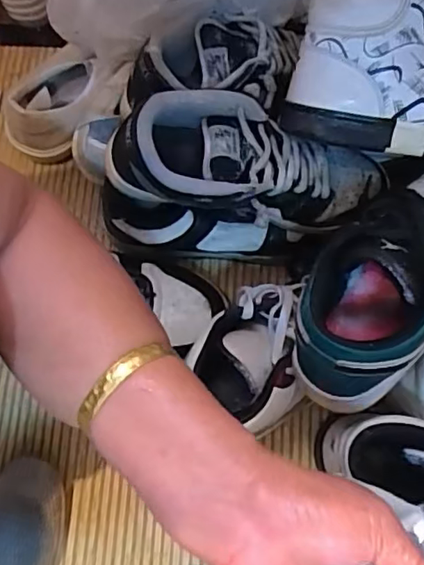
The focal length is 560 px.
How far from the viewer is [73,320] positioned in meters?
0.323

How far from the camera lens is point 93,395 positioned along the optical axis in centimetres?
31.2

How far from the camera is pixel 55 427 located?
1.884ft

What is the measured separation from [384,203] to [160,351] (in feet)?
0.778

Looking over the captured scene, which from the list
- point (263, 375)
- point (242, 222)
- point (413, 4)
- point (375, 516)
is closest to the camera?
point (375, 516)

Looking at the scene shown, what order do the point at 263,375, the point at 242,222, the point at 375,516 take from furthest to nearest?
the point at 242,222
the point at 263,375
the point at 375,516

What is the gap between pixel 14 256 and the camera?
328 millimetres

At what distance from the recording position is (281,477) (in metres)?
0.284

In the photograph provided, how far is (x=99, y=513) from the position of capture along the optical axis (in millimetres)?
549

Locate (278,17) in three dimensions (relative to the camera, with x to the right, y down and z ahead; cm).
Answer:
(7.4, -29.4, 59.3)

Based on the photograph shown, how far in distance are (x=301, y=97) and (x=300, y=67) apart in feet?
0.085

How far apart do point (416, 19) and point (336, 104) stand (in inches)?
3.35

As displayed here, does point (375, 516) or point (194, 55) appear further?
point (194, 55)

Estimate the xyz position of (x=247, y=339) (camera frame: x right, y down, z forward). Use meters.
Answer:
(0.031, 0.048, 0.490)

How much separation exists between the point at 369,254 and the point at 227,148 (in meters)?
0.153

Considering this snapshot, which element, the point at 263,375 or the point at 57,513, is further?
the point at 57,513

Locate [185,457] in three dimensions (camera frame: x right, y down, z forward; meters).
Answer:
(-0.013, 0.088, 0.293)

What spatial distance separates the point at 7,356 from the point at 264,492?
6.73 inches

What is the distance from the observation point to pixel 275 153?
1.544 ft

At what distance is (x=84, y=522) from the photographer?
1.802 ft

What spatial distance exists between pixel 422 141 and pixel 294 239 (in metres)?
0.155

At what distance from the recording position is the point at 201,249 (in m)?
0.541

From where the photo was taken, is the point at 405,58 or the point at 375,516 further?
the point at 405,58
